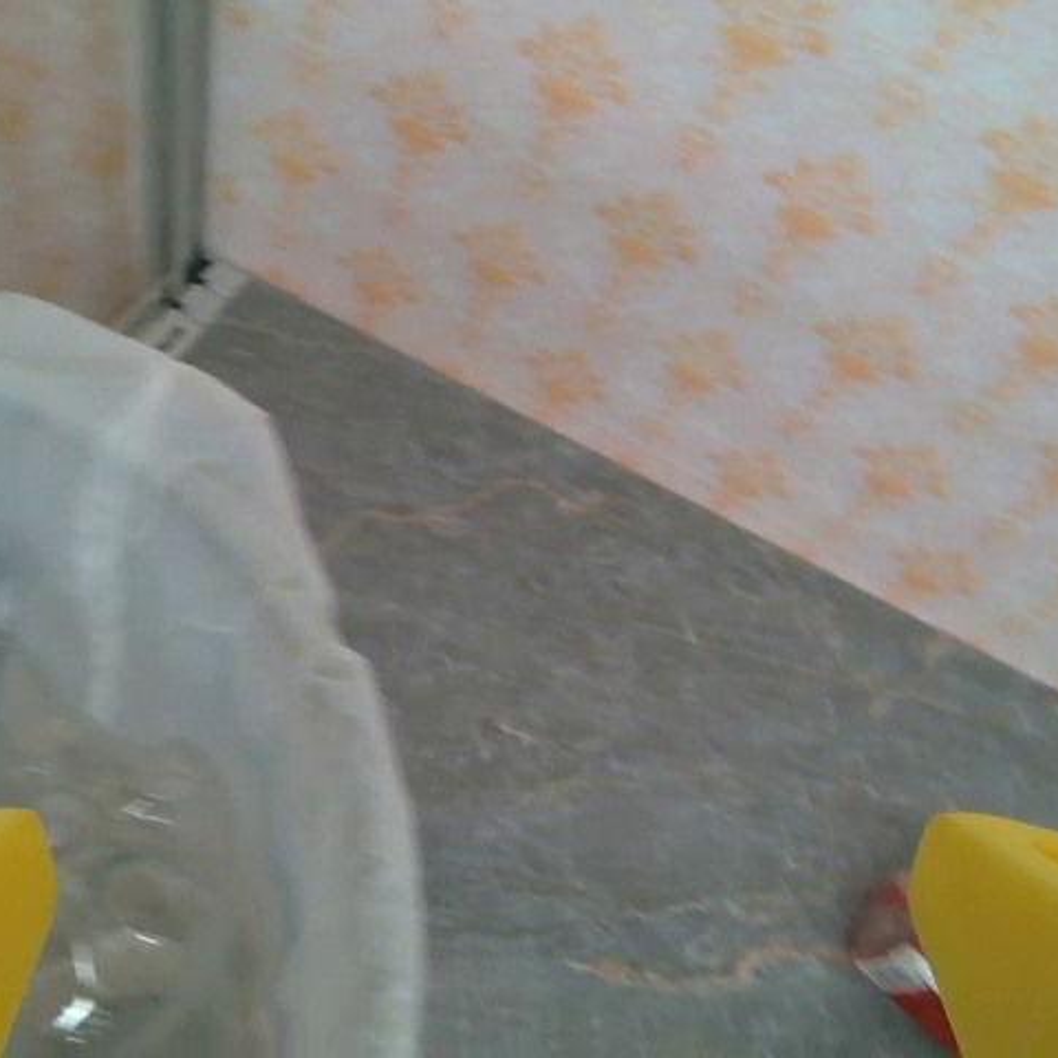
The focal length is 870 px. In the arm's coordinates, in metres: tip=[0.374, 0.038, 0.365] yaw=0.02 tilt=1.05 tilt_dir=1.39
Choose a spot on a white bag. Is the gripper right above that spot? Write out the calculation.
White bag: pixel (175, 605)
Going straight down, the gripper lands at: (340, 948)
Error right in the image ≈ -0.043 m
Error up in the image ≈ 0.079 m
Image right, in the arm's axes = (cos(yaw), sin(yaw)) = (cos(0.02), sin(0.02)) = (1.000, 0.020)
Image up, in the arm's axes = (-sin(yaw), cos(yaw)) = (-0.020, 1.000)
Move = error right × image right + error up × image up = -0.043 × (1.000, 0.020) + 0.079 × (-0.020, 1.000) = (-0.045, 0.078) m
New position = tip + move = (0.374, 0.038) + (-0.045, 0.078) = (0.329, 0.116) m
Distance to move = √((-0.045)² + 0.078²) = 0.090 m
Lined up (within 0.02 m)? 0.090 ≥ 0.02, so no
